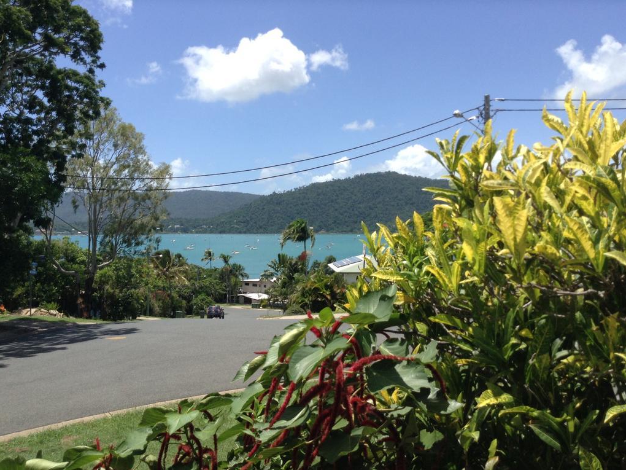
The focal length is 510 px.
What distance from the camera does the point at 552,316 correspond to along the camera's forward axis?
51.8 inches

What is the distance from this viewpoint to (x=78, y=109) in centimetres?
1825

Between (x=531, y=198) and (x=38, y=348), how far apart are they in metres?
13.6

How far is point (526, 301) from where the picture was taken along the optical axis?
1444 millimetres

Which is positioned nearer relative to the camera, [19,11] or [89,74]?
[19,11]

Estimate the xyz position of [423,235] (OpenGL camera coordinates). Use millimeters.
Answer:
(407, 0, -1871)

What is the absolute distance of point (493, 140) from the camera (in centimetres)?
178

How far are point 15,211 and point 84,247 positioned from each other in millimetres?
18855

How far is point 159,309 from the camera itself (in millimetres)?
44311

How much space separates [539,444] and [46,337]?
1570 cm

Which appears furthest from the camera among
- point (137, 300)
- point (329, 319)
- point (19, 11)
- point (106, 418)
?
point (137, 300)

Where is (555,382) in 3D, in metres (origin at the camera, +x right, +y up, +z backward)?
(0.64, -0.39, -1.35)

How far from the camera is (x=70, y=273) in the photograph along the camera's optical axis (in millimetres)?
25968

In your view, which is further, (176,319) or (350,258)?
(350,258)

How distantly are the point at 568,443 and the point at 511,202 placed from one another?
1.90 ft

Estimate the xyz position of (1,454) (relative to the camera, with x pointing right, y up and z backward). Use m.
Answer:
(-3.08, -2.17, -5.03)

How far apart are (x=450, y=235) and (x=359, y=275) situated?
375 millimetres

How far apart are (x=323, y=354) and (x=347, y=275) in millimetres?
29275

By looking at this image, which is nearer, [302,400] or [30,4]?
[302,400]

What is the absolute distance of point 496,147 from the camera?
69.3 inches

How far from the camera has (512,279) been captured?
4.39 ft

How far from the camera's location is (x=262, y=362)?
1.46m

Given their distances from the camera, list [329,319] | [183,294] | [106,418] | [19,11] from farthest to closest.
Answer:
[183,294] → [19,11] → [106,418] → [329,319]
